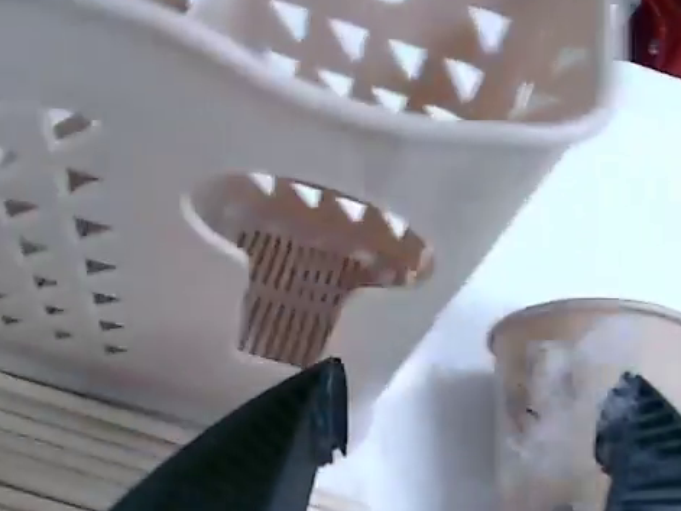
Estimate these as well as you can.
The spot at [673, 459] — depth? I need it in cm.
9.6 cm
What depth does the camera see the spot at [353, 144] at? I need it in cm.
10.7 cm
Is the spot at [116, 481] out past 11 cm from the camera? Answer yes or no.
yes
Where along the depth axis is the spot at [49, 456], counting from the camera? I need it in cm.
20.5 cm
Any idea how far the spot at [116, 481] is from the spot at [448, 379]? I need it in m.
0.120 m
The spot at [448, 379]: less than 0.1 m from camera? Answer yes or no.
no
